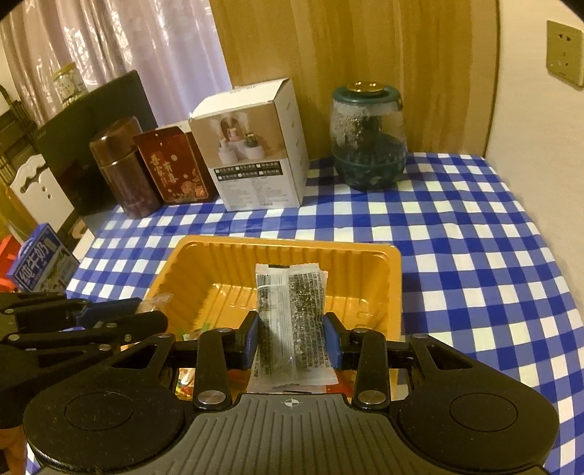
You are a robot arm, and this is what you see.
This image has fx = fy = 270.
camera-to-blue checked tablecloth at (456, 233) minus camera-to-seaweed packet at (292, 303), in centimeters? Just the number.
19.9
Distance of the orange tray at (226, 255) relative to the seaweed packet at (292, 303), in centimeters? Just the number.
20.4
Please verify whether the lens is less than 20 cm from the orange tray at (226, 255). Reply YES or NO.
NO
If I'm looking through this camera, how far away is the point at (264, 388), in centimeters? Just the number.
12.4
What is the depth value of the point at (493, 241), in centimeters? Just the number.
31.9
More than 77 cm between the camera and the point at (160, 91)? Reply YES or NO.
YES
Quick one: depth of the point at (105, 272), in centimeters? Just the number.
41.6
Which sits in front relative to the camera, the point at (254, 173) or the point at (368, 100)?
point at (368, 100)
